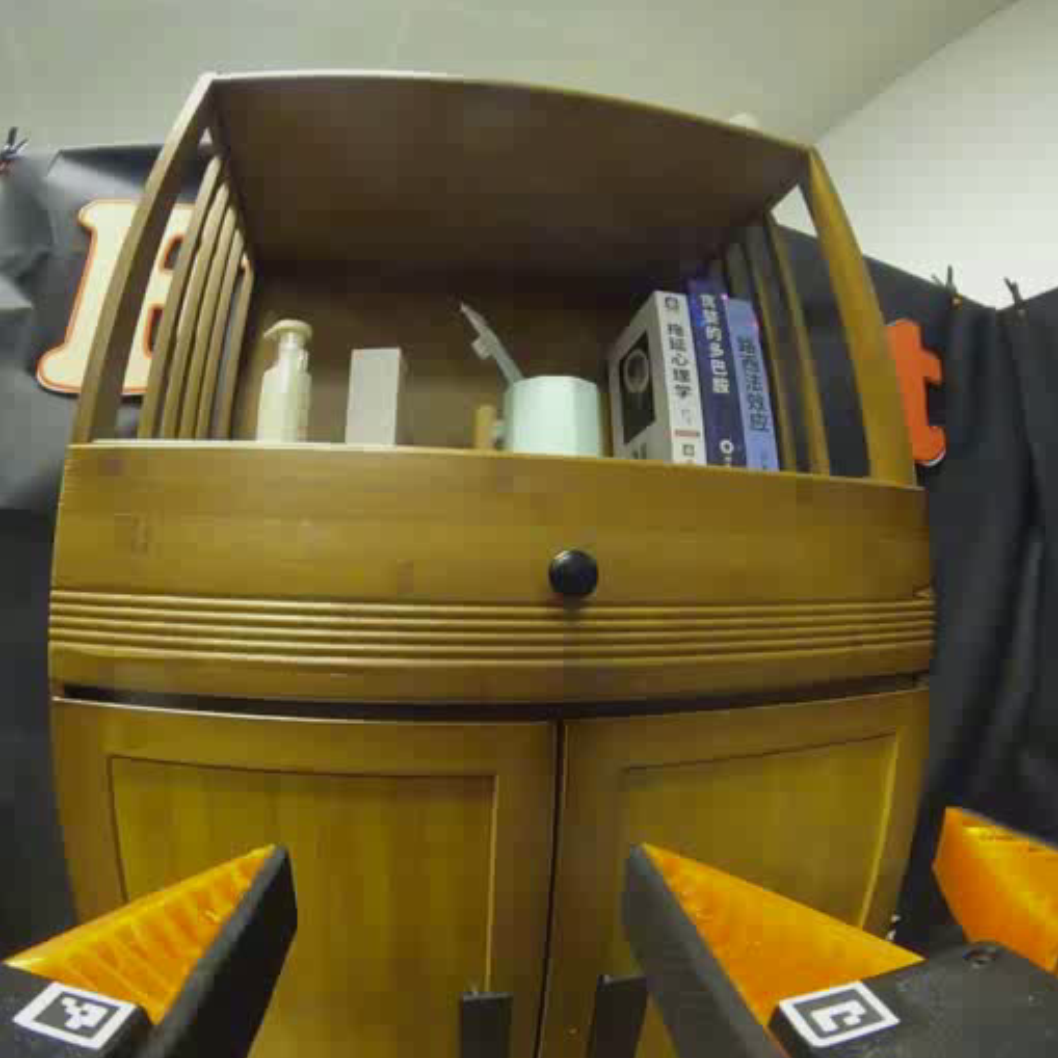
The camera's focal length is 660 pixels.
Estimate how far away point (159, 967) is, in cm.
8.3
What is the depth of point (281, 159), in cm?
56.9
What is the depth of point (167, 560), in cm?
32.0
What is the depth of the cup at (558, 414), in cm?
55.5
